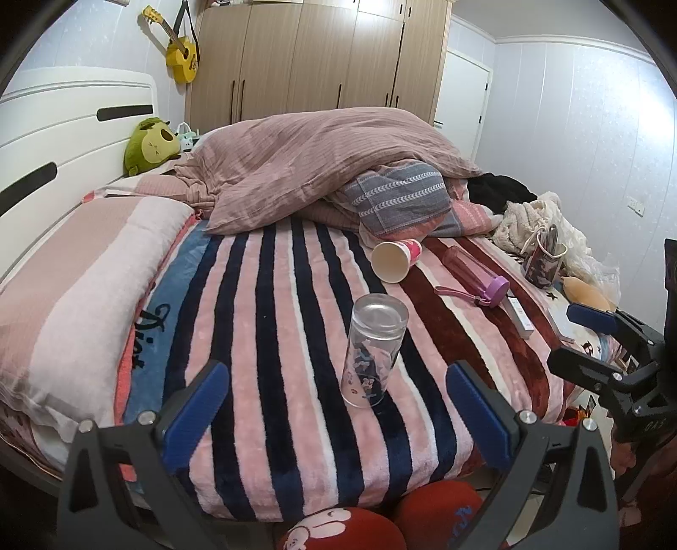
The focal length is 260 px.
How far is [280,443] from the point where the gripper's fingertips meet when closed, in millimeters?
198

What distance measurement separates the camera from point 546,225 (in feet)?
1.930

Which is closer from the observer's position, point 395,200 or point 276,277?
point 276,277

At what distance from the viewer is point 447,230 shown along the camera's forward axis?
74.7cm

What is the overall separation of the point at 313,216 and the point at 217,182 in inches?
12.70

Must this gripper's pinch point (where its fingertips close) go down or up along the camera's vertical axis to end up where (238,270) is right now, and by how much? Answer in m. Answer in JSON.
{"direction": "up", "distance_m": 0.067}

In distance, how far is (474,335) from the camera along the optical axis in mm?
413

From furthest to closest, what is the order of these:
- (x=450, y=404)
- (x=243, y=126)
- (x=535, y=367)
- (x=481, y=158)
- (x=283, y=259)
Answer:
(x=481, y=158)
(x=243, y=126)
(x=283, y=259)
(x=535, y=367)
(x=450, y=404)

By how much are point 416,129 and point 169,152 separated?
1.037m

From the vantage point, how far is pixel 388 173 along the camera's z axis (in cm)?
61.0

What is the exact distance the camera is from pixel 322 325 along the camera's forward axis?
1.338 ft

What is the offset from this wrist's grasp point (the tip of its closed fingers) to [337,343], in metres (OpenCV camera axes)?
(0.001, 0.051, 0.255)

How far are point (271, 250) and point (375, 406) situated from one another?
407 millimetres

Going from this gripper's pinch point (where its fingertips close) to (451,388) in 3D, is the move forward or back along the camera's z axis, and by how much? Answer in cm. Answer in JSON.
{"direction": "back", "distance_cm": 2.6}

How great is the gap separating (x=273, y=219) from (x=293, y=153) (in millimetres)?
214

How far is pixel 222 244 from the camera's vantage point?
568mm

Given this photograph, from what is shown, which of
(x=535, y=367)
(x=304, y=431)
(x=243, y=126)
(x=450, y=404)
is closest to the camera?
(x=304, y=431)

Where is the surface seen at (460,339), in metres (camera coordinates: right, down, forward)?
(0.213, 0.091, 0.405)

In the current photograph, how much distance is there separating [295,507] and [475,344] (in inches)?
14.72

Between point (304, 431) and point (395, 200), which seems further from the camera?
point (395, 200)

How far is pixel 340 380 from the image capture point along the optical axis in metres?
0.334

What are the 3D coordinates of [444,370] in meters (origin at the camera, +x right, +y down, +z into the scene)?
(0.164, 0.127, 0.357)

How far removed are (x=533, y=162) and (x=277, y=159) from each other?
273.8cm

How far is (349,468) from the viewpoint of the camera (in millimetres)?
247

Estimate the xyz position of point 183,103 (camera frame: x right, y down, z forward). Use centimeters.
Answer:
(-122.9, -147.1, 142.5)

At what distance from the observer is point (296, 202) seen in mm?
629

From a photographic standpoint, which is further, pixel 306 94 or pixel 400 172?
pixel 306 94
